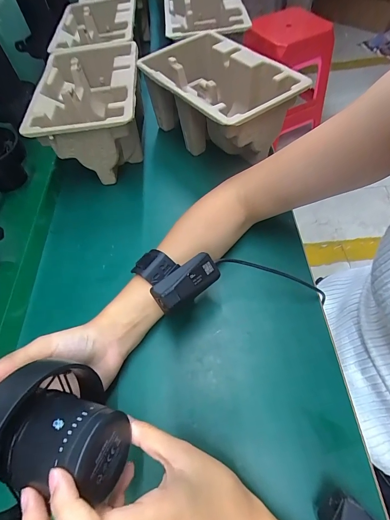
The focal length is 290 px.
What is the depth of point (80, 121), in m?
0.41
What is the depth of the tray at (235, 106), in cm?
45.5
